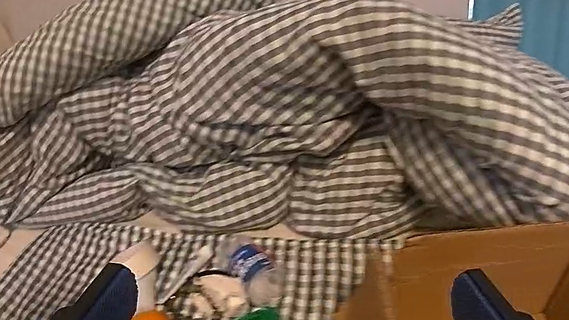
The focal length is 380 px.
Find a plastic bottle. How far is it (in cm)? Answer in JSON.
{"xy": [239, 255], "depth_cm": 46.4}
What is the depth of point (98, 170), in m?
0.658
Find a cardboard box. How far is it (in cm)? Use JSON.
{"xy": [560, 274], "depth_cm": 34.7}
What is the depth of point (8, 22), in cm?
132.3
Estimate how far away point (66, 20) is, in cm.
48.9
